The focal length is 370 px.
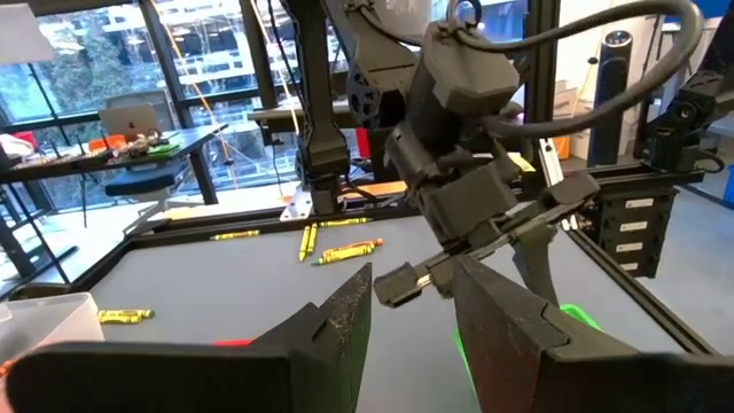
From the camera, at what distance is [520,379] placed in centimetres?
6.5

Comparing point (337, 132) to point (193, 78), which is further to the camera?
point (193, 78)

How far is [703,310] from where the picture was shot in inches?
56.05

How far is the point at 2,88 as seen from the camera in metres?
2.945

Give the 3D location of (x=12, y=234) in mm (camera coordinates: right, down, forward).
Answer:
(-2251, 152, 2308)

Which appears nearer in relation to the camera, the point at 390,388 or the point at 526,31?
the point at 390,388

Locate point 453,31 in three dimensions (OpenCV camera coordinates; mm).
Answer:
(58, -126, 260)

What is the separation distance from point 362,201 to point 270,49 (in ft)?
2.018

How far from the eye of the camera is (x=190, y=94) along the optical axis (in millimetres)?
3173

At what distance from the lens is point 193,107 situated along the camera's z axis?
3.213 meters

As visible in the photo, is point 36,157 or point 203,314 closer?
point 203,314

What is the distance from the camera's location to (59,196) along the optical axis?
321.1 centimetres

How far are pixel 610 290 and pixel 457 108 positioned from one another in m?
0.312

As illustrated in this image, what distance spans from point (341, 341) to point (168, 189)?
319.4 cm

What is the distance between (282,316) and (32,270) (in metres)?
2.926

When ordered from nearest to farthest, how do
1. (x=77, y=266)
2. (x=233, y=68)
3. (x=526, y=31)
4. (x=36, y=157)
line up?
(x=526, y=31), (x=36, y=157), (x=77, y=266), (x=233, y=68)

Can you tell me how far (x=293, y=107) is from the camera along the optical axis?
100.6cm

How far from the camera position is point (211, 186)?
7.592 ft

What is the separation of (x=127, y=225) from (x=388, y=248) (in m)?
3.167

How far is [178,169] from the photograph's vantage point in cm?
279.3

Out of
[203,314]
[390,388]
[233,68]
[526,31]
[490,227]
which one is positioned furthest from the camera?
[233,68]

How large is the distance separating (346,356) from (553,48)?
0.593 metres

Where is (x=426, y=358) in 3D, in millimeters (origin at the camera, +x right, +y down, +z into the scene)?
(54, 145, 362)
